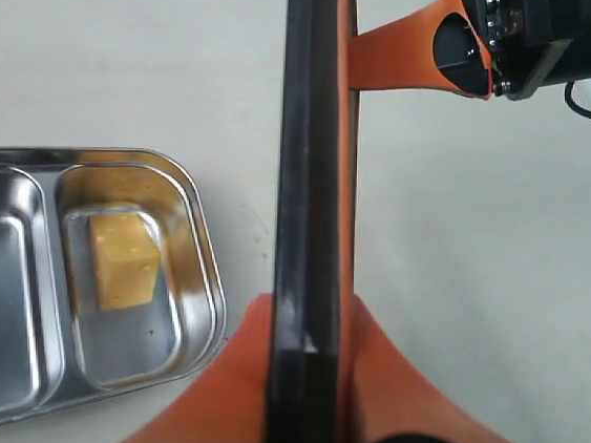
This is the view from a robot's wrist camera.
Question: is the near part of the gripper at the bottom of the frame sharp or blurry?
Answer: Blurry, out of focus

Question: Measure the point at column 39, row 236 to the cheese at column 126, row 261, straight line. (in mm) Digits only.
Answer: 55

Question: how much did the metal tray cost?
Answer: Can't tell the tray's price from a photo.

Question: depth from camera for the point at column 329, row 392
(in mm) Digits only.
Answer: 75

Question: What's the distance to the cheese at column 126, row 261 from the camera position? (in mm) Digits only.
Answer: 326

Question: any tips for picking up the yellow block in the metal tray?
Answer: Grip it gently by opposite sides, since it looks like it could be soft, and keep clear of the tray walls.

